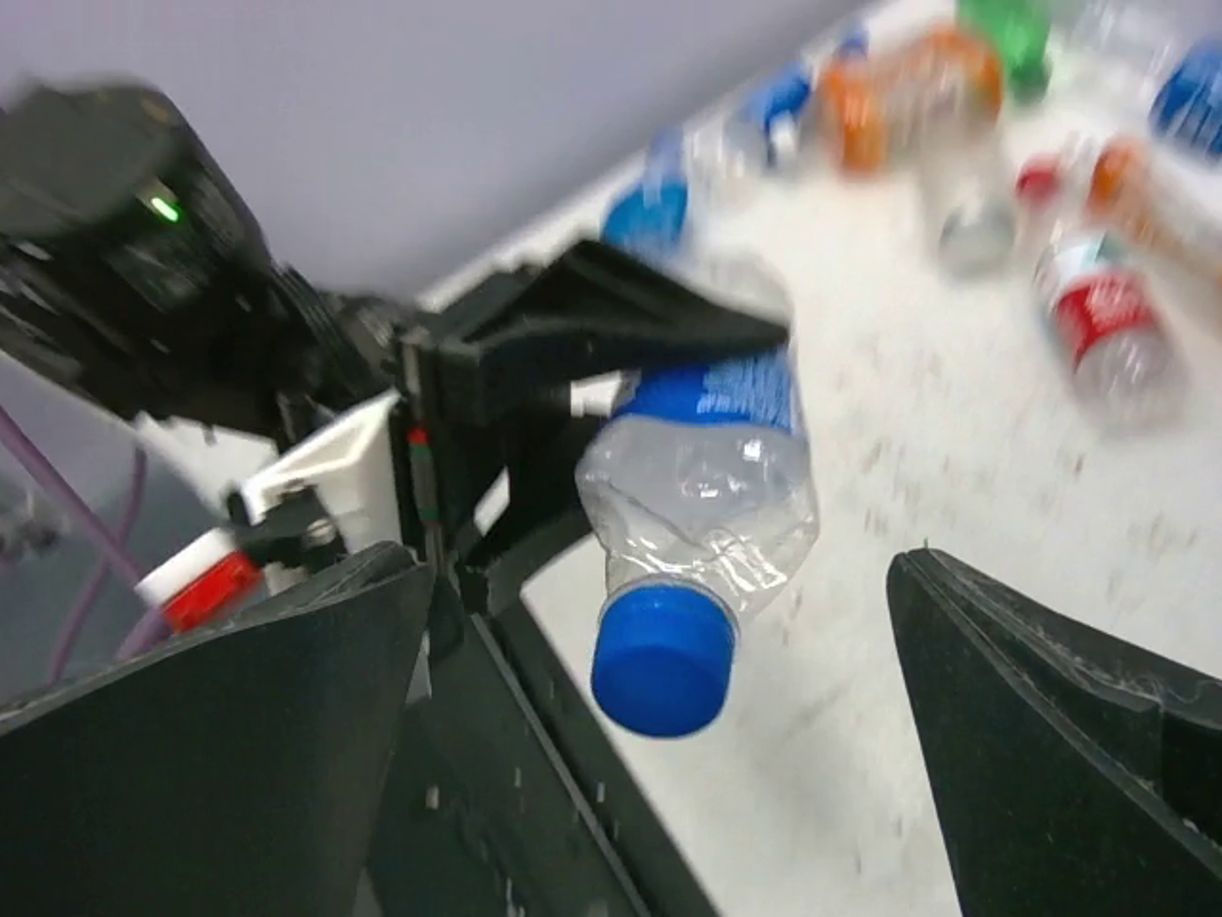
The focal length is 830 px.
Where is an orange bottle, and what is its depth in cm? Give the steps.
Pixel: (911, 86)
Endpoints: (822, 127), (999, 66)
Size in the image = √((999 - 822)² + (127 - 66)²) = 187 px
Physical size ≈ 15.0 cm
Distance from the camera = focal length × physical size / size in the image = 830 × 15.0 / 187 = 66.6 cm
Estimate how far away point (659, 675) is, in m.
0.172
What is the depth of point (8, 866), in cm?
5.7
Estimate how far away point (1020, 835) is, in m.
0.095
